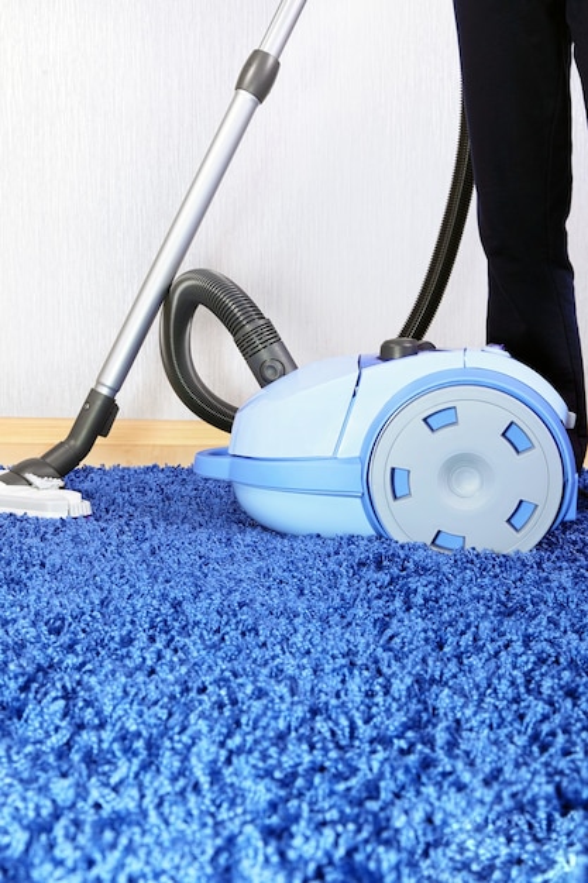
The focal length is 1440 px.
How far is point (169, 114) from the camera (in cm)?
218.8
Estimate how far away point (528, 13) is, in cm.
156.2
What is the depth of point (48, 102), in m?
2.179
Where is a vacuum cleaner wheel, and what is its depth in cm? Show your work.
Location: (466, 471)
Endpoints: (368, 464), (563, 480)
Size in pixels = √((563 − 368)² + (480 − 464)²) = 196 px
True size ≈ 20.0 cm
Distance from the camera = focal length × true size ÷ size in pixels = 1440 × 20.0 ÷ 196 = 146.9 cm
